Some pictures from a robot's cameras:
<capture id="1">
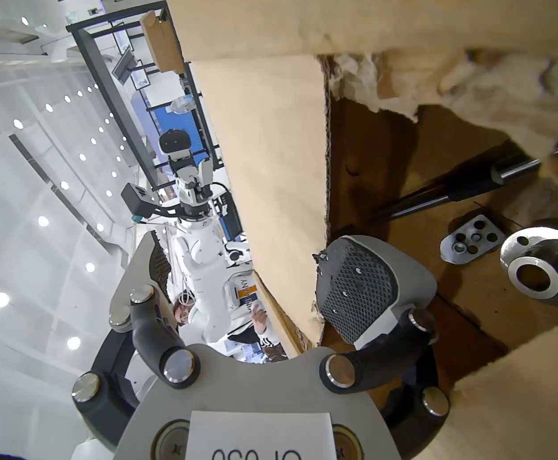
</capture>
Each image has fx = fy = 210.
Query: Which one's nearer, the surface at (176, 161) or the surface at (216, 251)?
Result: the surface at (176, 161)
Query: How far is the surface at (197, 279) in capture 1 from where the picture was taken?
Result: 50.9 cm
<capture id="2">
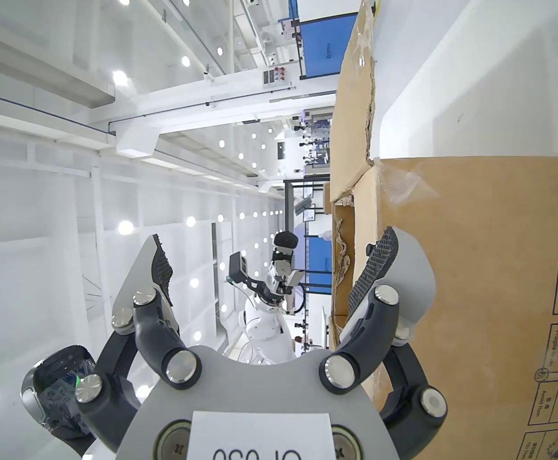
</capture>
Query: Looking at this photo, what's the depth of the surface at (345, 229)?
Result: 41.4 cm
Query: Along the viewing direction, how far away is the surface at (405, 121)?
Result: 41.4 cm
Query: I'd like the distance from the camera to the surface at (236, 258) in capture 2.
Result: 48.7 cm
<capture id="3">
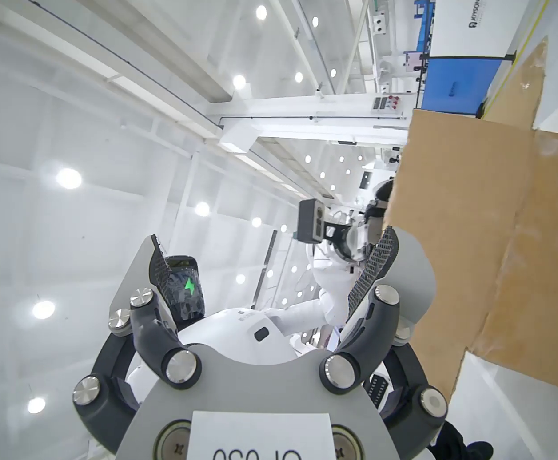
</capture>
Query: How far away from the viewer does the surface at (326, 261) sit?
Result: 46.3 cm
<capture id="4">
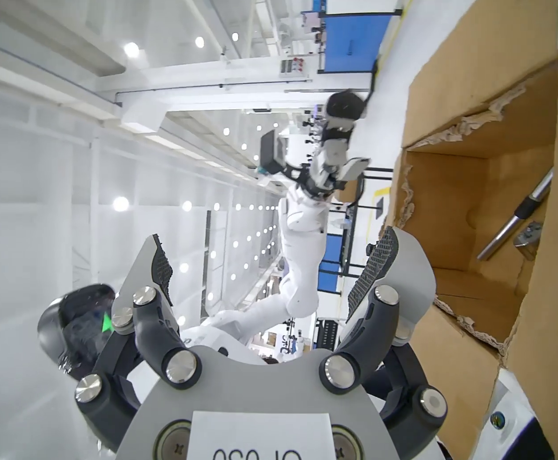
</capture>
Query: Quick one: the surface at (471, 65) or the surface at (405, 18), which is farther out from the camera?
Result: the surface at (405, 18)
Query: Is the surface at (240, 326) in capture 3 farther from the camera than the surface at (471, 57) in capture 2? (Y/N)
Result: Y
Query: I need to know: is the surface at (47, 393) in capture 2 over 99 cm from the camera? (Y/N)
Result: N
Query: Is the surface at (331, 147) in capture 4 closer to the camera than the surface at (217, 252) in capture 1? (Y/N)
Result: Y
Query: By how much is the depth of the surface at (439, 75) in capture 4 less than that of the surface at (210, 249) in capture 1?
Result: 21.1 cm
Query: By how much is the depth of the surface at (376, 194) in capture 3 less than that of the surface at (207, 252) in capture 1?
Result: 17.0 cm
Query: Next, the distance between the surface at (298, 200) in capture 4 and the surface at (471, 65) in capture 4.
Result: 30.5 cm
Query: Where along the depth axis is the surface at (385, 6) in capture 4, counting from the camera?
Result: 254.8 cm
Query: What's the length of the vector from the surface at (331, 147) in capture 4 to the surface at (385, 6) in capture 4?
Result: 390.4 cm
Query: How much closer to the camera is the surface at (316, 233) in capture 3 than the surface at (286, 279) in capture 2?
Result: 13.1 cm
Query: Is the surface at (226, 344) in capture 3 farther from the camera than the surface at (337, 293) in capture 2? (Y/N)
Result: Y
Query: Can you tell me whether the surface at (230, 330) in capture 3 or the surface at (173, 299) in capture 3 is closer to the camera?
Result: the surface at (230, 330) in capture 3
